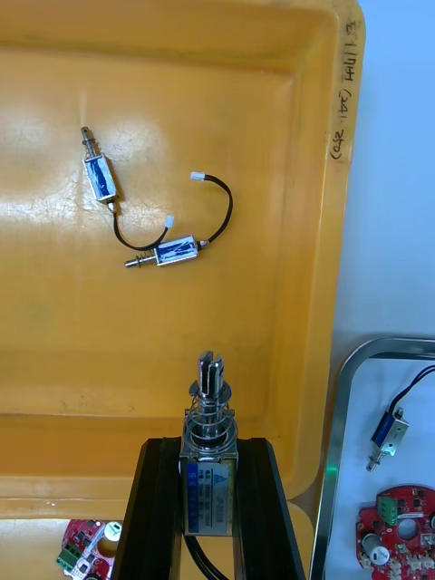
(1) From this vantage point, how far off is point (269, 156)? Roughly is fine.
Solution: Estimated at 0.26 meters.
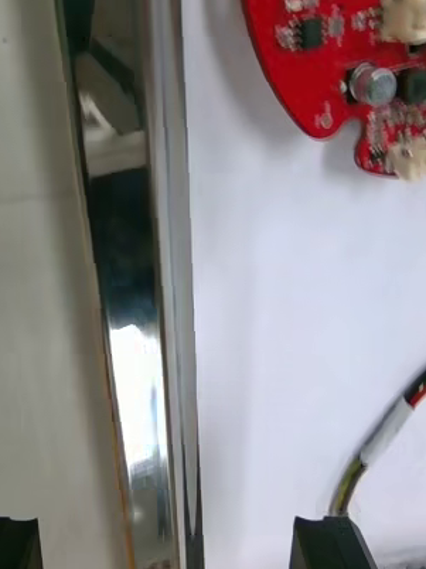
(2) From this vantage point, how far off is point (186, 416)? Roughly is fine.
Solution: Estimated at 0.15 meters.
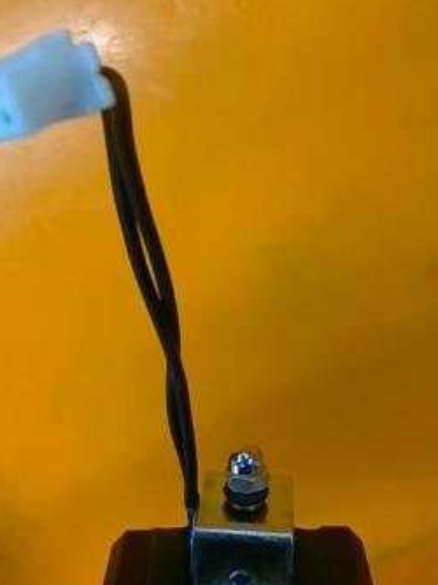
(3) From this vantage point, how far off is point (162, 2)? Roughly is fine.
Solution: Estimated at 0.14 meters.
